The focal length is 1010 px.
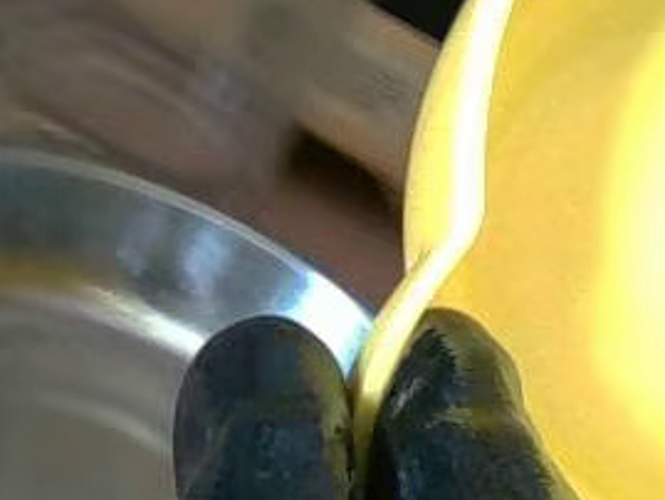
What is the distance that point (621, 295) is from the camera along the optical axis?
0.506 feet

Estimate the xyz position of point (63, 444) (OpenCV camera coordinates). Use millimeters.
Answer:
(-53, 38, 190)

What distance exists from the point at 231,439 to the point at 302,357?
0.015 metres

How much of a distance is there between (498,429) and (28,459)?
13.3 cm

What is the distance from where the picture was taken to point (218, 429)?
0.075 metres

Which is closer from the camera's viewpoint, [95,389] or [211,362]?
[211,362]

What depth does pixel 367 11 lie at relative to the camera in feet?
0.906

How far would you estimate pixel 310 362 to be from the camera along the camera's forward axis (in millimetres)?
85

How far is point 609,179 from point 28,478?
0.377ft

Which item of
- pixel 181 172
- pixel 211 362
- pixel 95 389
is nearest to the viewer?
pixel 211 362

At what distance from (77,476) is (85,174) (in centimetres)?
6.8

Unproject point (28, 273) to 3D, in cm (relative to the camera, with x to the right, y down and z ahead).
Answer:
(-6.8, 0.6, 21.7)

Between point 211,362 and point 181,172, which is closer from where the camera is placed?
point 211,362

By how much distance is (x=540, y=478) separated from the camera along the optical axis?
0.225 ft

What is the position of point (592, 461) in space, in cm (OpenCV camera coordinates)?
(3.8, 3.1, 14.6)

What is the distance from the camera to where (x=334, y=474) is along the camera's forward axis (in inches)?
2.74

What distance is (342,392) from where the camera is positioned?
0.281ft

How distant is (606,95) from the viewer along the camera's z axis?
0.153 meters

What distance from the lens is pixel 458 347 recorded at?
0.087m

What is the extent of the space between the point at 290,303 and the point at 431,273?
13.8 centimetres

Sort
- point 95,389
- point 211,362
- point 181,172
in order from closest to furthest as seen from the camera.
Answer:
point 211,362
point 95,389
point 181,172
